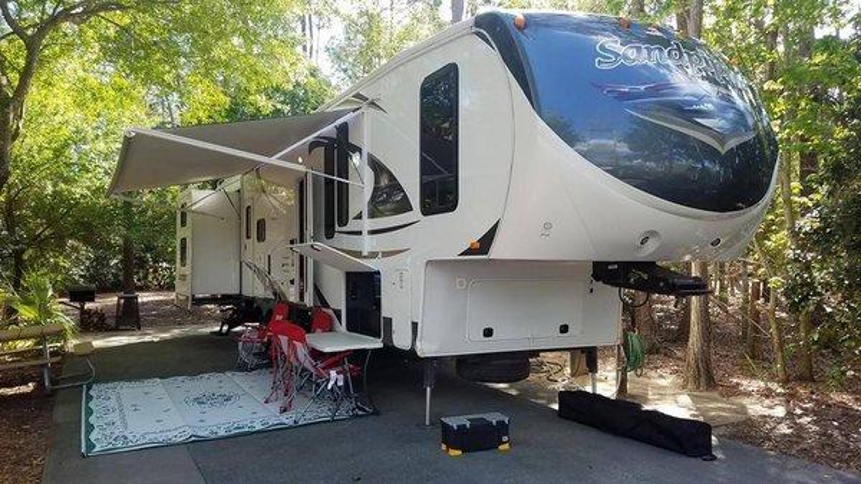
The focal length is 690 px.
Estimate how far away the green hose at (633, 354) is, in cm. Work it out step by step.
Opposite edges: (633, 331), (633, 371)
Actual span ≈ 39.7 cm
Span in the image = 371 - 331 = 40 px
Depth = focal length × actual span / span in the image = 690 × 39.7 / 40 = 684.8 cm
